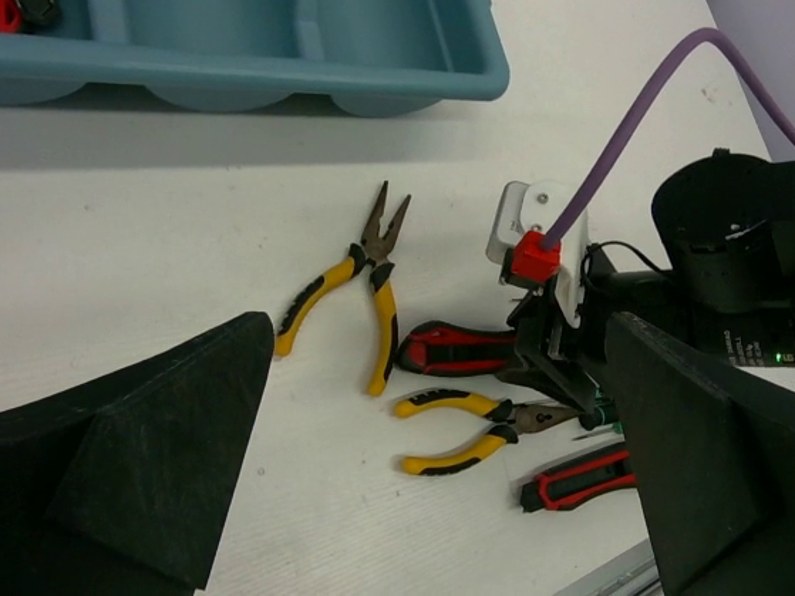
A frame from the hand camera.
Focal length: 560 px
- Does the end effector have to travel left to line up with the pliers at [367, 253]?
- Yes.
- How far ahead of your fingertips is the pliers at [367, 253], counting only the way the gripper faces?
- I'd say 6.9 inches.
